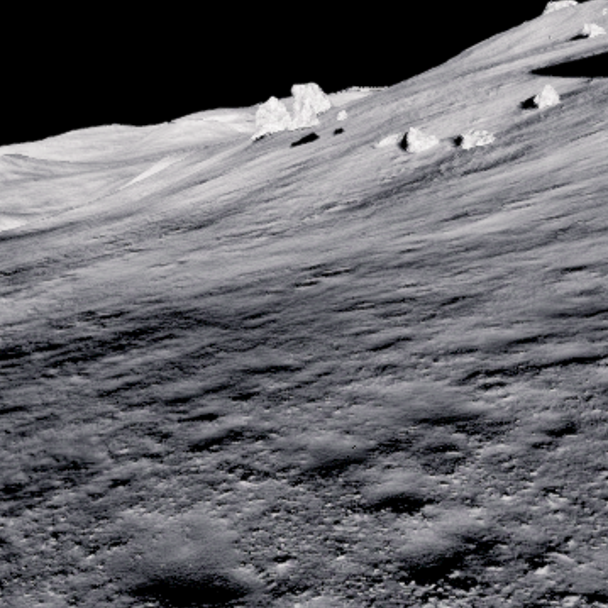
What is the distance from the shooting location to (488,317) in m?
10.9

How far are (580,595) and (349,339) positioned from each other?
7156mm

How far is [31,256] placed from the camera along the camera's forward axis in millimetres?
44441

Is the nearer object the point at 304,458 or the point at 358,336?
the point at 304,458

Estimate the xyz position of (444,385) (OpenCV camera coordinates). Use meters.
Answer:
(2.11, 1.28, 8.55)

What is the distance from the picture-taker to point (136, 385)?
1132 centimetres

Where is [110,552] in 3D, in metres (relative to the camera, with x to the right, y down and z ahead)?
(-2.26, 2.92, 5.86)

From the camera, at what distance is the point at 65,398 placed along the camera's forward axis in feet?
37.2

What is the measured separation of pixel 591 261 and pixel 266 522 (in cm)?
980

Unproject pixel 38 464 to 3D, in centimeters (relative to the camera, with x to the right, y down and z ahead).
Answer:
(-446, 270, 839)

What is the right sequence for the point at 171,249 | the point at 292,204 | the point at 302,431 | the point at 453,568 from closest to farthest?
the point at 453,568, the point at 302,431, the point at 171,249, the point at 292,204

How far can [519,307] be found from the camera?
36.3ft

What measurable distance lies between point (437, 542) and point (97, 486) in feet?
15.7

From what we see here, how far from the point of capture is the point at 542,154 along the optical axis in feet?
81.8

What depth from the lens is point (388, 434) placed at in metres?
7.47

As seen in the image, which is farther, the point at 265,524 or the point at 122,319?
the point at 122,319

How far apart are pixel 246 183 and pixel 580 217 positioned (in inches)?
1363

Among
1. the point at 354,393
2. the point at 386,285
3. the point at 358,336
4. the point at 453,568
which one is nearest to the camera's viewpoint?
the point at 453,568

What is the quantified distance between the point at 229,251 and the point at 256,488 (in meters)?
20.1

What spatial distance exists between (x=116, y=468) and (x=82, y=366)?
647 centimetres

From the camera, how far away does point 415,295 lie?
43.5 feet

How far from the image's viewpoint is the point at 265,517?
6.09m

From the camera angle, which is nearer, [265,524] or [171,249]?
[265,524]
